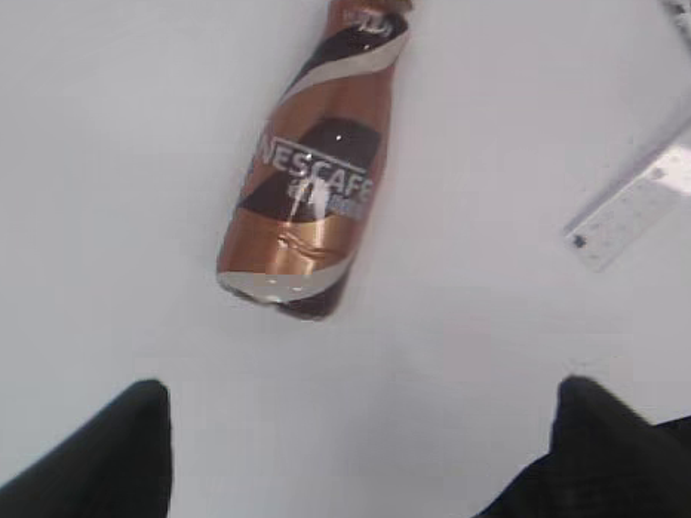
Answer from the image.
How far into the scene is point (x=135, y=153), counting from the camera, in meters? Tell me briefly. Seen from the camera, point (x=135, y=153) lies at a depth of 0.349 metres.
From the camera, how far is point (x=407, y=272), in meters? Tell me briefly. From the lens, point (x=407, y=272) is about 0.359 metres away.
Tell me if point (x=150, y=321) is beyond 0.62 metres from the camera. no
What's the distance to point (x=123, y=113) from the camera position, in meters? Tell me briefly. Looking through the camera, point (x=123, y=113) is about 0.347 metres away.
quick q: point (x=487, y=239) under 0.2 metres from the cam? no
